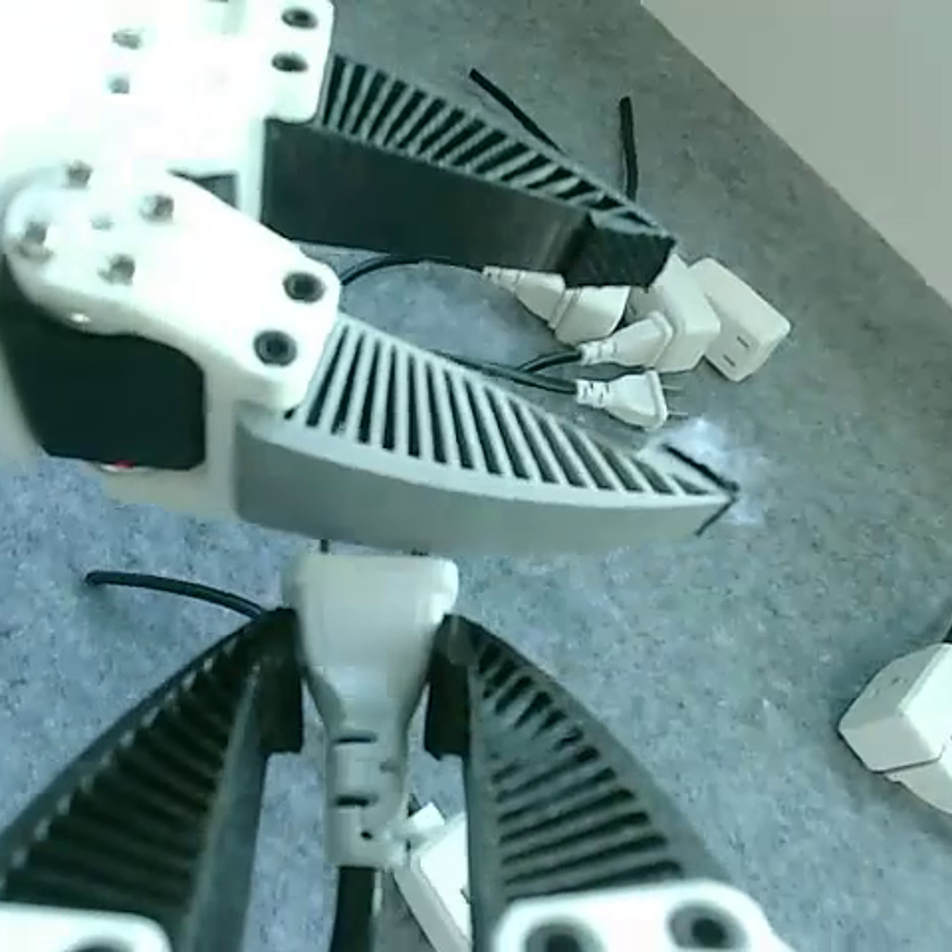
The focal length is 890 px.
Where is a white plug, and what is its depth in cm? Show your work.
Position in the image: (631, 397)
Endpoints: (593, 407), (663, 398)
Size in the image = sqrt((663 - 593)^2 + (407 - 398)^2) = 71 px
Physical size: about 2.9 cm
Depth = focal length * physical size / size in the image = 890 * 2.9 / 71 = 36.4 cm
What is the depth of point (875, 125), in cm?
46.8
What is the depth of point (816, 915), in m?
0.280
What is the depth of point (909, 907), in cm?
29.1
